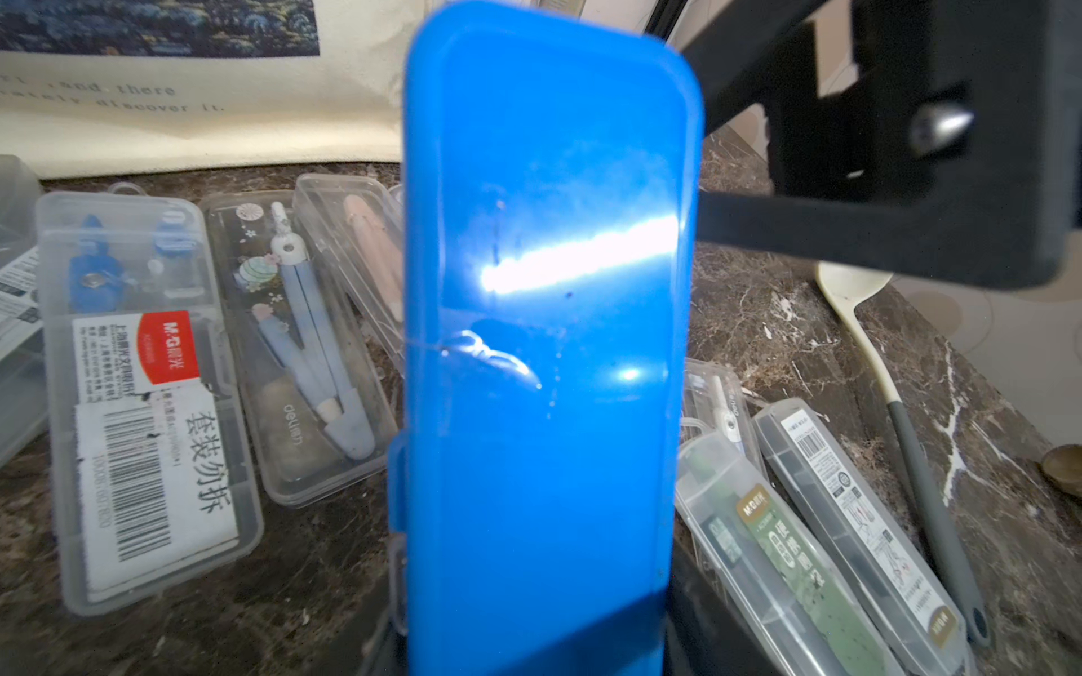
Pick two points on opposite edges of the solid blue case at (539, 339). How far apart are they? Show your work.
True size ≈ 4.8 cm
Endpoints: (407, 339), (685, 339)
Size in the image = 685 − 407 = 278 px
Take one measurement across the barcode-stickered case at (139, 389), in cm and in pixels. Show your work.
True size ≈ 12.5 cm
Endpoints: (113, 194), (167, 587)
Size in the image = √((167 − 113)² + (587 − 194)²) = 397 px
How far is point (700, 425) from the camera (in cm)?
20.4
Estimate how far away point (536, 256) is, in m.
0.06
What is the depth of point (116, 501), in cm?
10.3
